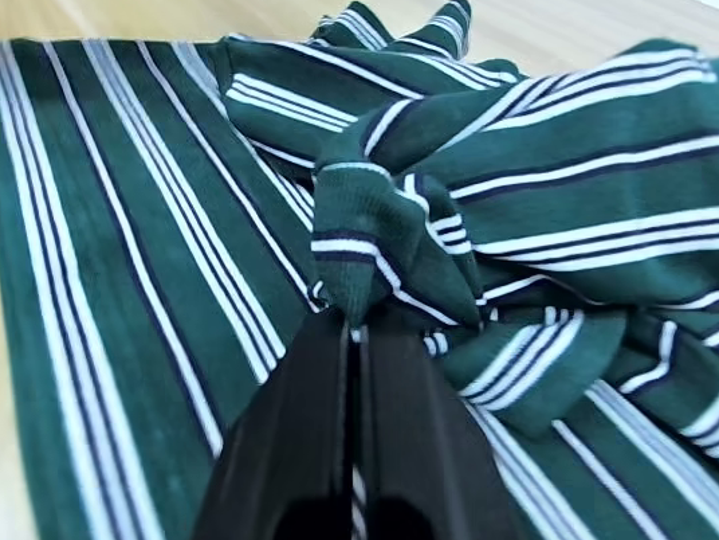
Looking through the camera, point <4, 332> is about 10.0 cm away.
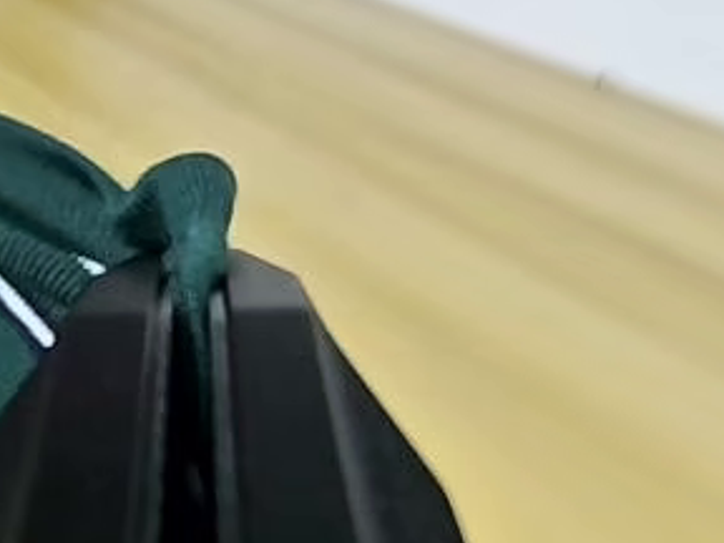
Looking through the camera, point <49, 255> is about 10.9 cm away.
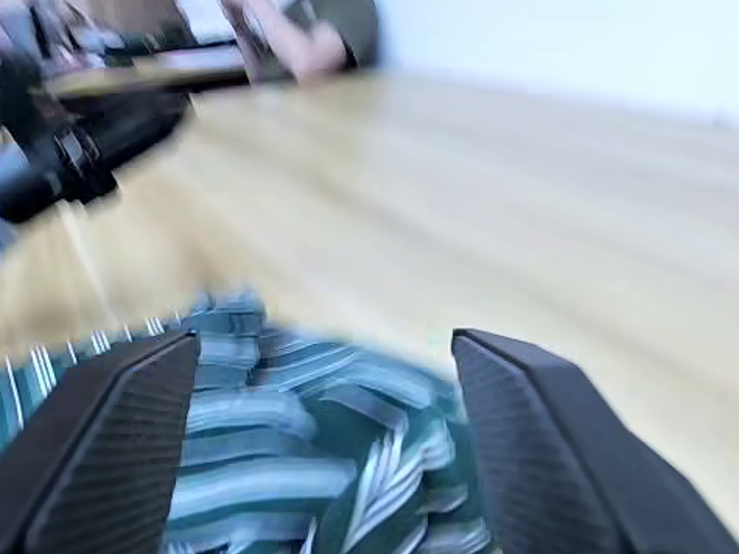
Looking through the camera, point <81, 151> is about 26.9 cm away.
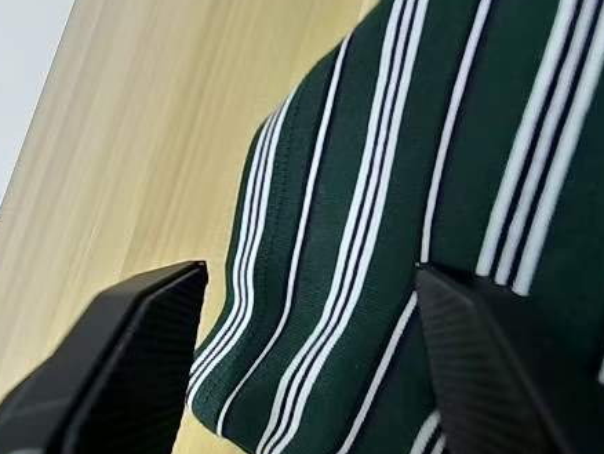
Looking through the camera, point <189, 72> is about 23.5 cm away.
